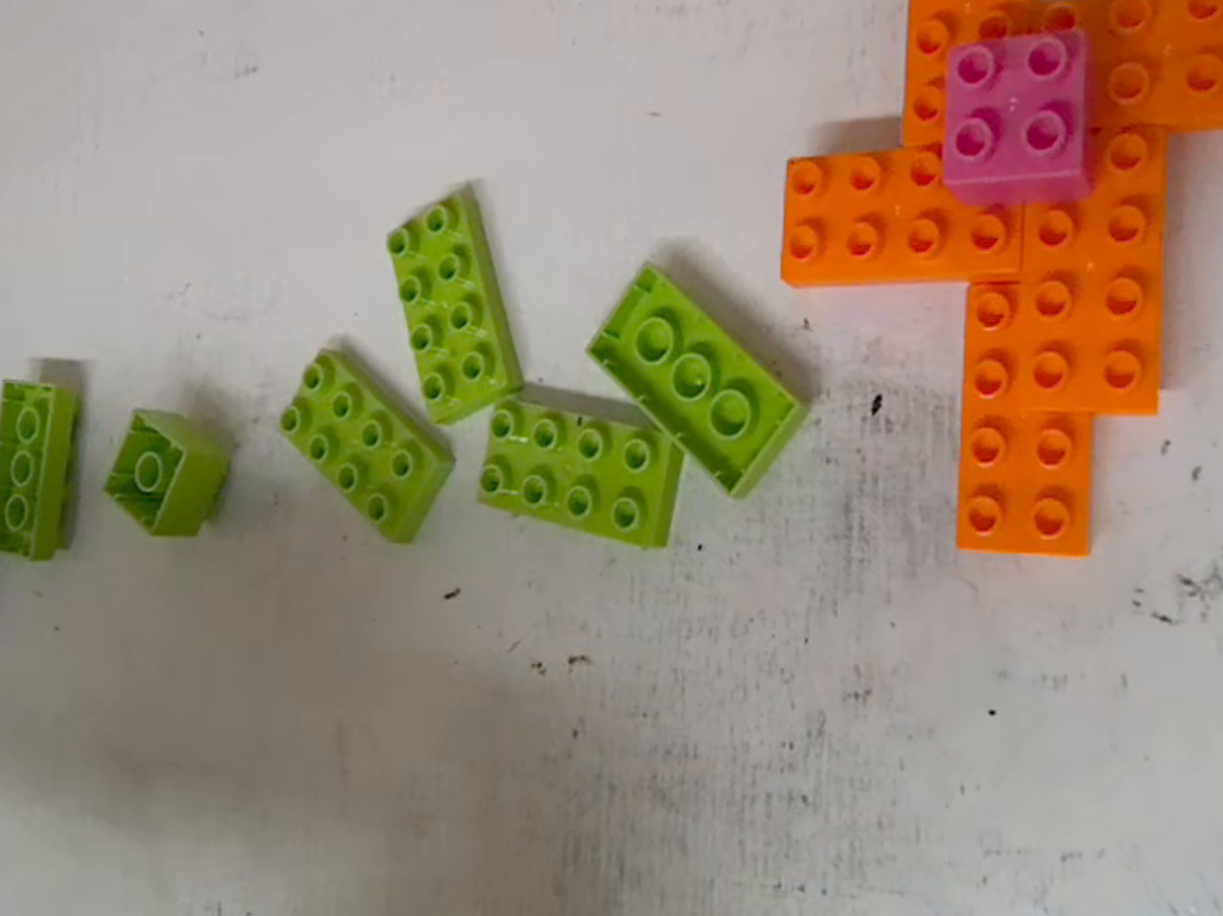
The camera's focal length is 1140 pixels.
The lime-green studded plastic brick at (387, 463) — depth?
roughly 15 inches
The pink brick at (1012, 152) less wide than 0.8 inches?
no
